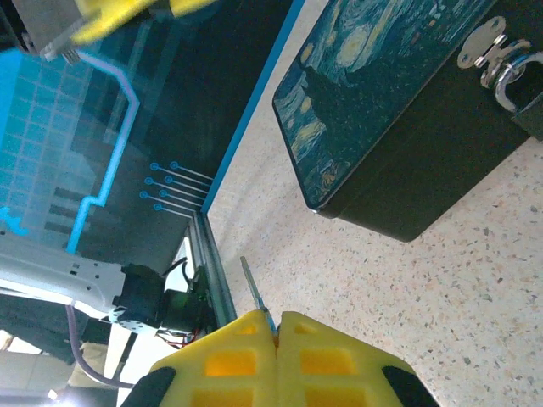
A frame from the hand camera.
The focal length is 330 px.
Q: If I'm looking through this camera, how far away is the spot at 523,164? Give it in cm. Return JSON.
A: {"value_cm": 18.9}
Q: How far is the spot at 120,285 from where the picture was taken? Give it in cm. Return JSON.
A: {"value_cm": 46.3}
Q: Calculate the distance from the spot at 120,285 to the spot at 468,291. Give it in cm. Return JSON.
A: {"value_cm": 42.8}
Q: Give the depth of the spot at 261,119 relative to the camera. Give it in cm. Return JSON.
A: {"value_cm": 60.2}
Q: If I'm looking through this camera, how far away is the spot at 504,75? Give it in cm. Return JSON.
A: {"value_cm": 15.4}
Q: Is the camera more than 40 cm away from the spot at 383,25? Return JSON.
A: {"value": false}
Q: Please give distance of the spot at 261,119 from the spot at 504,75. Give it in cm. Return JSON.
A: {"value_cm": 47.6}
